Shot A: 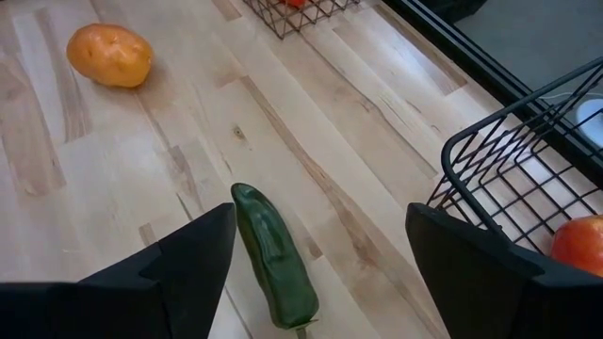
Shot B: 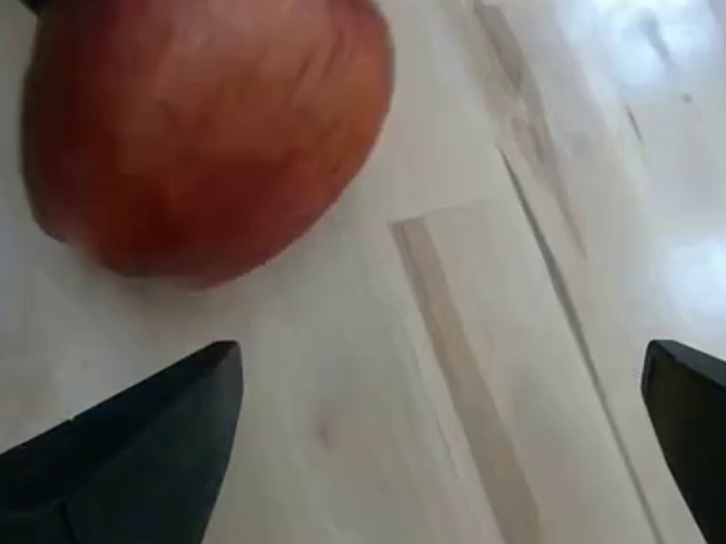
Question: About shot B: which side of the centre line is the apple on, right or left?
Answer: left

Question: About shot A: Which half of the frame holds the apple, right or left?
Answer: right

